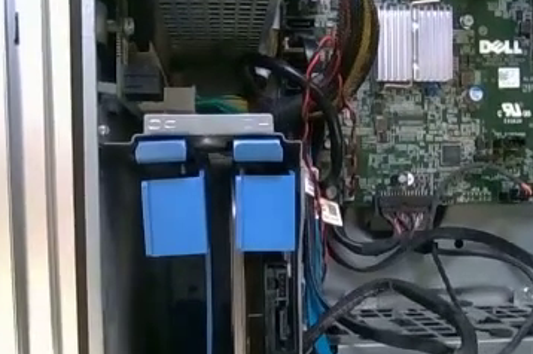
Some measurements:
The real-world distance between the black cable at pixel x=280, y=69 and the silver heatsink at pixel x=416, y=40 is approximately 11.4 centimetres.
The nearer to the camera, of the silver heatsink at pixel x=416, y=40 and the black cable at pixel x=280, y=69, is the black cable.
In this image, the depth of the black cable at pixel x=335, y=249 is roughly 35.4 centimetres.
